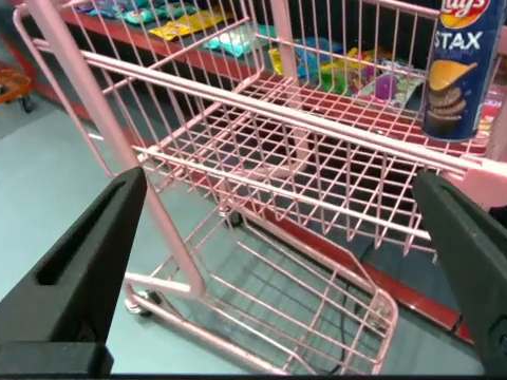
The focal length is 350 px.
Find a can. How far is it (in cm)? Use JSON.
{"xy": [471, 19], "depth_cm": 34.3}
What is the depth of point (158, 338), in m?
0.858
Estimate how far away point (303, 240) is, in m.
0.984
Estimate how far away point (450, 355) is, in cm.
83.2
